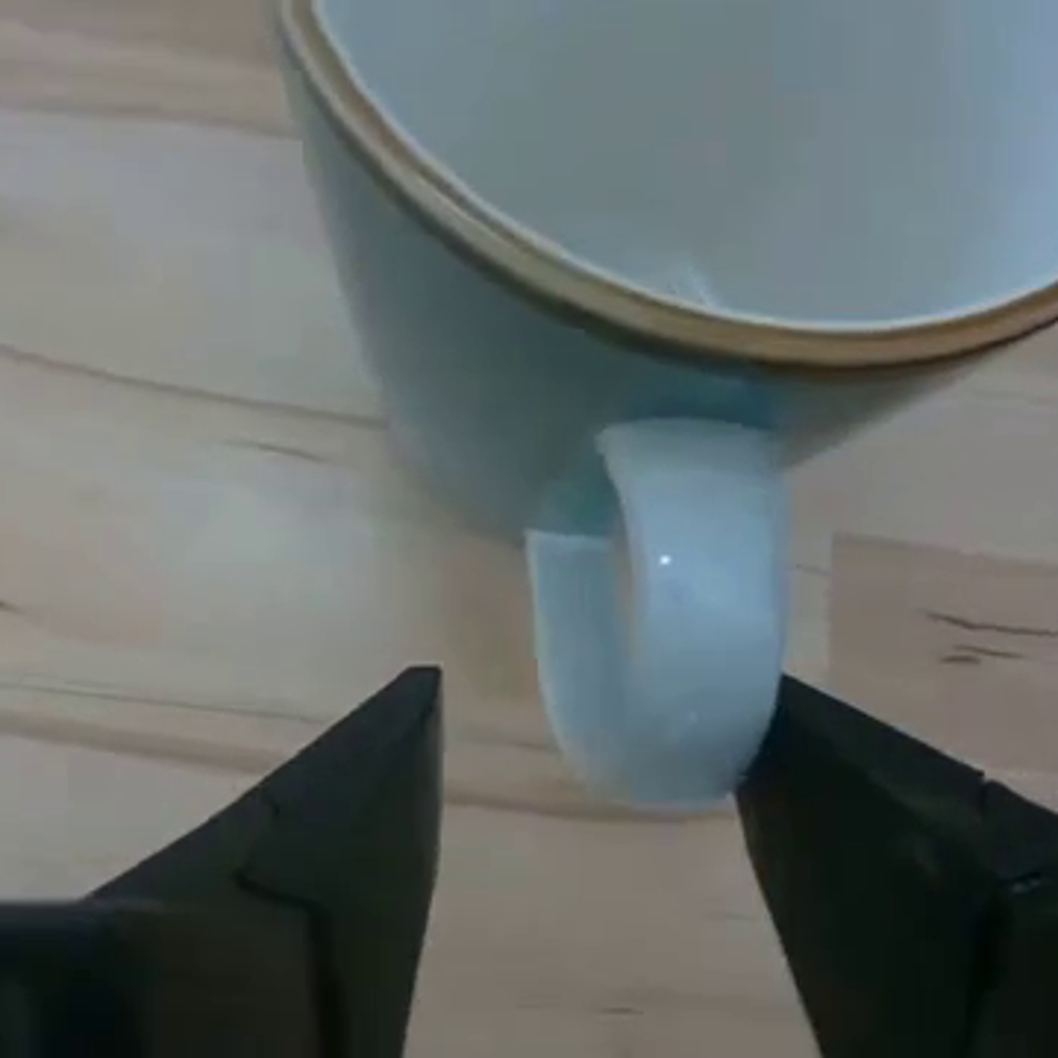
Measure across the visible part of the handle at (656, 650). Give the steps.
True size ≈ 3.6 cm
Edges: (656, 421), (656, 803)
Size in pixels = 803 - 421 = 382 px
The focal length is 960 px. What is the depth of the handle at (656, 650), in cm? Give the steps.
Distance from the camera = focal length · true size / size in pixels = 960 · 3.6 / 382 = 9.0 cm
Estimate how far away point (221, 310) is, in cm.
20.1
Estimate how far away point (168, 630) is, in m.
0.185
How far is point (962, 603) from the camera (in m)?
0.197
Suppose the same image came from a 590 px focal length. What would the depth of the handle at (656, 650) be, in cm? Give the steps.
Distance from the camera = focal length · true size / size in pixels = 590 · 3.6 / 382 = 5.6 cm
